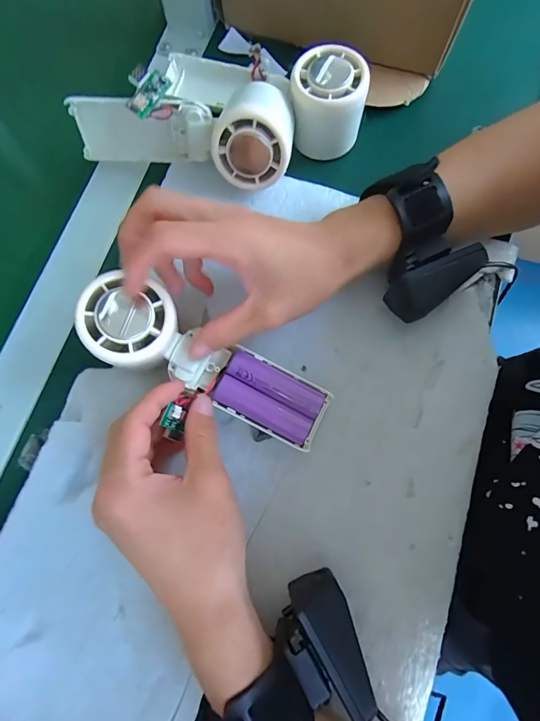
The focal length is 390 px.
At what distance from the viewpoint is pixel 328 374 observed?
276mm

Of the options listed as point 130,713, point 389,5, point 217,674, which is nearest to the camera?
point 217,674

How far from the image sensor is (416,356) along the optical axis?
276 millimetres

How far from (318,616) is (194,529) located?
8.6 cm

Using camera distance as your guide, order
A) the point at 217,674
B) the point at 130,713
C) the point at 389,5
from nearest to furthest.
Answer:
1. the point at 217,674
2. the point at 130,713
3. the point at 389,5

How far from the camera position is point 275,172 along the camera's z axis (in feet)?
0.926

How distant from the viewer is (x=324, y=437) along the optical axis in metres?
0.268

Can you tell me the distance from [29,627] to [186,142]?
347mm

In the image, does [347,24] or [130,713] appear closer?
[130,713]

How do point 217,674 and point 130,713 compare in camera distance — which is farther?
point 130,713

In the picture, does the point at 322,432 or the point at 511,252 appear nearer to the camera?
the point at 322,432

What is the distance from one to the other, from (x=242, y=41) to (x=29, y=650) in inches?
19.32

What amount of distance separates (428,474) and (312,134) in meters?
0.265

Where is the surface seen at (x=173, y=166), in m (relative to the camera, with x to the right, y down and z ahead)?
(-0.078, -0.155, 0.308)

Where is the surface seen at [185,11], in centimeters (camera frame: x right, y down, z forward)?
(-7.4, -30.5, 33.7)

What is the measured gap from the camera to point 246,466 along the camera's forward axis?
25.9 cm

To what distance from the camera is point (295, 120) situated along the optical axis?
0.291 metres

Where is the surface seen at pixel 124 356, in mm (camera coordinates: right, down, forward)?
(-84, -2, 222)

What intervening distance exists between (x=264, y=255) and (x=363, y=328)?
107 mm

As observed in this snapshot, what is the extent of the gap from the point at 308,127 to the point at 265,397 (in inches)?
8.25

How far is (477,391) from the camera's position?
267 mm

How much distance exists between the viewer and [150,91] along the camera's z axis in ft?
0.893

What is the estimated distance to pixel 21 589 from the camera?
9.41 inches
